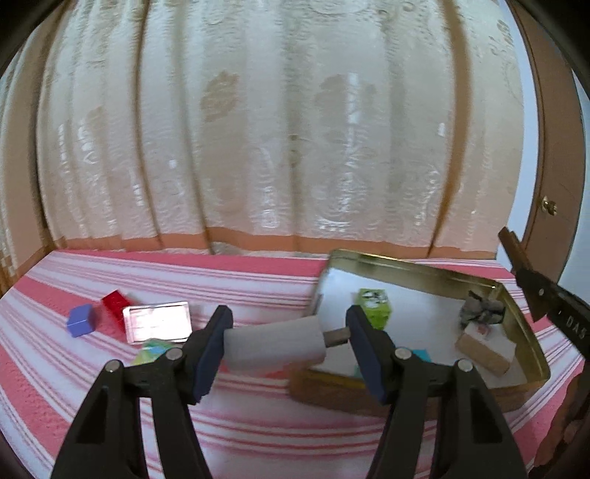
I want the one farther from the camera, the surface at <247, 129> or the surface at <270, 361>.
the surface at <247, 129>
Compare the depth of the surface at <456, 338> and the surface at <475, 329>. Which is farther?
the surface at <456, 338>
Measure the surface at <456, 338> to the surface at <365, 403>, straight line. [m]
0.16m
